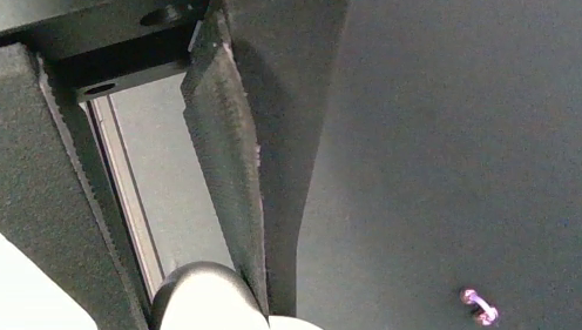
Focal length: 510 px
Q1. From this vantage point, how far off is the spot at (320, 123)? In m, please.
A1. 0.087

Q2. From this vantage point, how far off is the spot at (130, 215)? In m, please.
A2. 0.382

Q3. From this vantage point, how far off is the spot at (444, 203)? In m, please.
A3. 0.419

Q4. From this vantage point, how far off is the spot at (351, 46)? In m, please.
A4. 0.419

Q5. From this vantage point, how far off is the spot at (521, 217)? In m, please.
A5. 0.427

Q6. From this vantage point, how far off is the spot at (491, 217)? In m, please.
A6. 0.423

